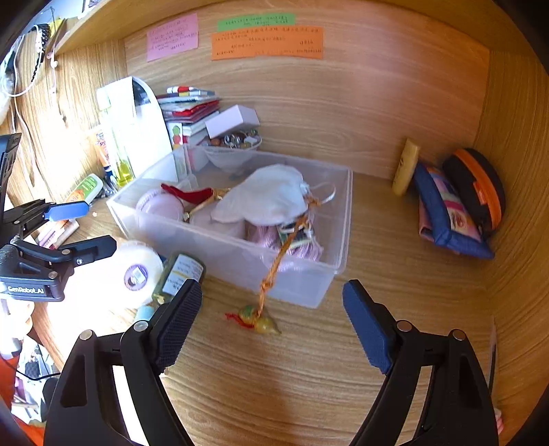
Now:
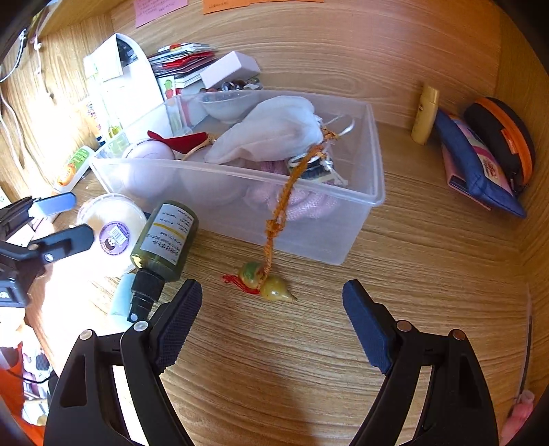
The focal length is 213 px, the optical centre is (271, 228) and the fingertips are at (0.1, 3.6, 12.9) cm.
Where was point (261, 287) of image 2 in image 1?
[255, 323]
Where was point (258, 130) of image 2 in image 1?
[256, 201]
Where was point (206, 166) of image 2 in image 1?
[214, 233]
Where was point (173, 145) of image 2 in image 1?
[182, 197]
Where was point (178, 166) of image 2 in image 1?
[192, 230]
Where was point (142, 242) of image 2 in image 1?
[163, 286]
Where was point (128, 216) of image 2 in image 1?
[147, 260]
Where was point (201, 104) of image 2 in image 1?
[205, 153]
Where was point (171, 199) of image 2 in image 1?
[183, 249]
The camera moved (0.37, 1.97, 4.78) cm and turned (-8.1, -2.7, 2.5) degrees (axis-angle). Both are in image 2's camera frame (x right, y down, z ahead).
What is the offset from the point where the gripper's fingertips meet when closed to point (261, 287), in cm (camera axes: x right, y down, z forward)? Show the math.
Match in image 1: (255, 323)
Lens distortion: small
With the camera's turn undone = (255, 323) rotated by (8.1, 2.7, -2.5) degrees = (269, 289)
Shift in x = 269 - 261 = 8 px, too small to triangulate
Depth by eye: about 13.4 cm
Right of the camera = (x - centre x) * depth / focal length = (261 - 271) * 13.4 / 213 = -0.6 cm
Down from the camera = (y - centre y) * depth / focal length = (287 - 228) * 13.4 / 213 = 3.7 cm
Offset = (right, down, depth) - fingertips = (-0.6, 3.7, 13.4) - (0.1, 3.6, 12.9) = (-0.7, 0.1, 0.5) cm
Would the fingertips close on that exact spot? yes
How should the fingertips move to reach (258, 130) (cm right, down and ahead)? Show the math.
Match in image 1: (256, 201)
Lens distortion: too large to triangulate
Depth by eye: about 14.4 cm
Right of the camera: about -0.9 cm
Down from the camera: about -7.1 cm
Offset = (right, down, depth) - fingertips = (-0.9, -7.1, 14.4) - (0.1, 3.6, 12.9) = (-1.0, -10.7, 1.5) cm
Would the fingertips close on that exact spot? no
